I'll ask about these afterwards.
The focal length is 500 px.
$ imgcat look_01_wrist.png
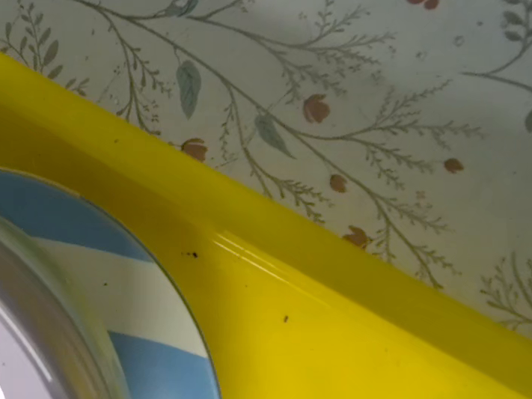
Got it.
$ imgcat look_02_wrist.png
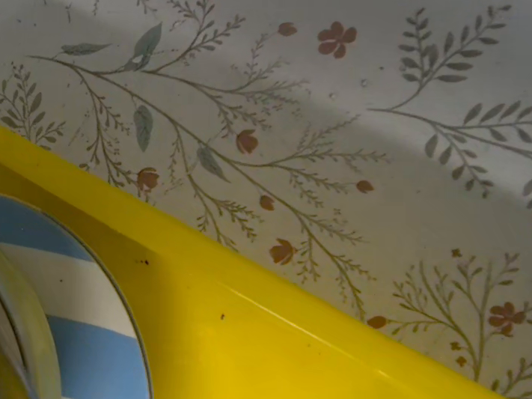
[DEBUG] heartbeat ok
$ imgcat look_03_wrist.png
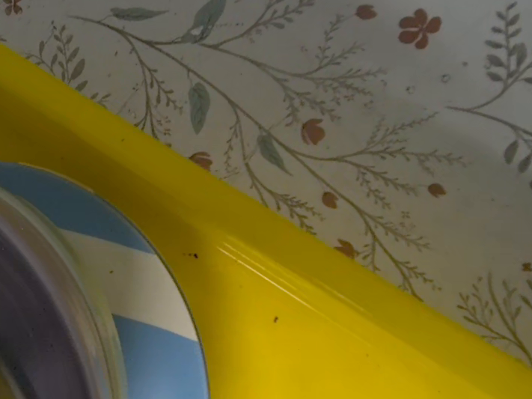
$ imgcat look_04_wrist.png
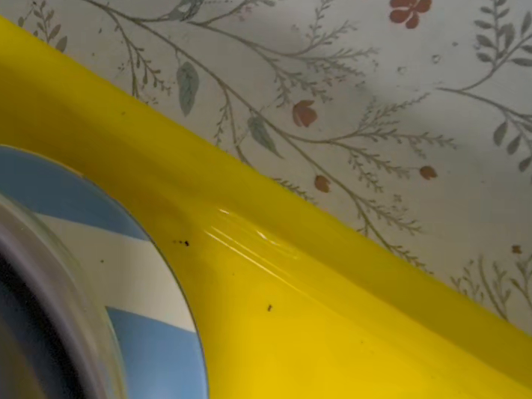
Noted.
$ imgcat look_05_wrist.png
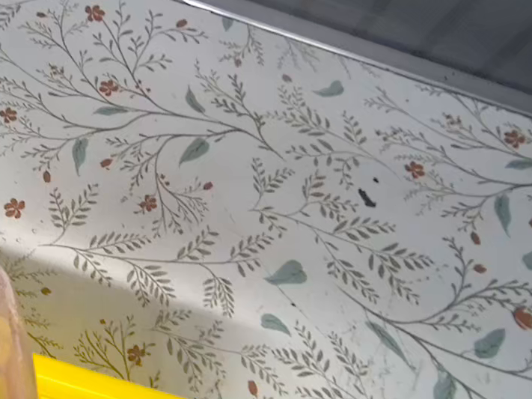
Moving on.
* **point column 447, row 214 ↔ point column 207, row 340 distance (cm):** 22.1
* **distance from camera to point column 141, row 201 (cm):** 40.1
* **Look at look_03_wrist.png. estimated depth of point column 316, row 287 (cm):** 16.9
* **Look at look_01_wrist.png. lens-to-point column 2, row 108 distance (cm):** 13.0
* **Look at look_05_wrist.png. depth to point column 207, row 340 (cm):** 37.8
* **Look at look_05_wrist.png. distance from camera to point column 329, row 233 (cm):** 44.7
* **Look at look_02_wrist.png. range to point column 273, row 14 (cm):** 28.8
